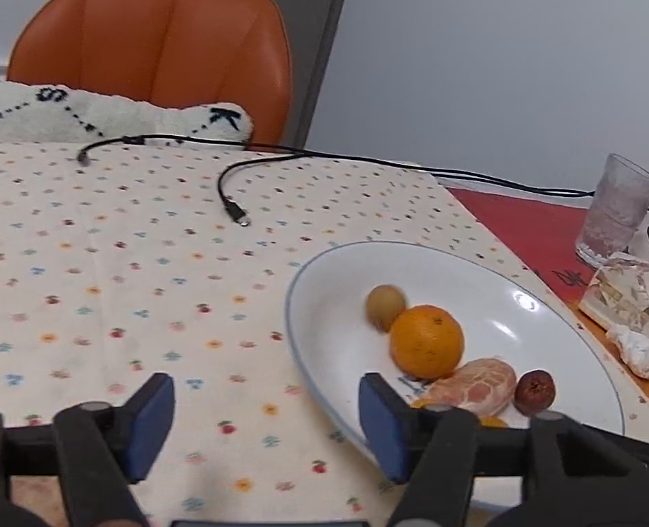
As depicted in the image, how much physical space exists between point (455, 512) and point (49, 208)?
0.346 metres

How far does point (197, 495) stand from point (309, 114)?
5.864 ft

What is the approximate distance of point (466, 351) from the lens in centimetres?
31.3

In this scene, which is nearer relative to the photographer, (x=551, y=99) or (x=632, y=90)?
(x=632, y=90)

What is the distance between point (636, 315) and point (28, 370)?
457mm

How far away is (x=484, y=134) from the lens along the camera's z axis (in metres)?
1.139

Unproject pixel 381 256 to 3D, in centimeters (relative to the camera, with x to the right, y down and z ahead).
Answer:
(3.7, -0.4, 33.0)

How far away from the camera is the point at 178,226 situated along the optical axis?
35.9 cm

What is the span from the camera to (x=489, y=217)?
0.565 metres

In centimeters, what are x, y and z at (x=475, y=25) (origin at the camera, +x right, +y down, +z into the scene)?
(38.6, -58.3, 113.2)

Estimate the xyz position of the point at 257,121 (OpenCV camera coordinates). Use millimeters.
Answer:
(-100, -216, 755)

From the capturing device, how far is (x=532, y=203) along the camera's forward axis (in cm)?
67.2

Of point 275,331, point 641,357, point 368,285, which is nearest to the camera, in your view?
point 275,331

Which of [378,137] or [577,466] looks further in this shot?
[378,137]

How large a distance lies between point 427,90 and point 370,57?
1.040 feet

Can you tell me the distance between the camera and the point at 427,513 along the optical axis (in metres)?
0.067

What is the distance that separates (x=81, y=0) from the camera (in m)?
0.697

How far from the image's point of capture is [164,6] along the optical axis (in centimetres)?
75.6

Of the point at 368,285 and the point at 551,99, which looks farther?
the point at 551,99

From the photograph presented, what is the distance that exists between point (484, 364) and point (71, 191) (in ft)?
1.045

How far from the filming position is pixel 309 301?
0.887ft

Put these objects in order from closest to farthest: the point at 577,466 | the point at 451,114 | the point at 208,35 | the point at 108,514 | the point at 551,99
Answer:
1. the point at 108,514
2. the point at 577,466
3. the point at 208,35
4. the point at 551,99
5. the point at 451,114

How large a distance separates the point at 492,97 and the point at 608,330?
0.860 meters
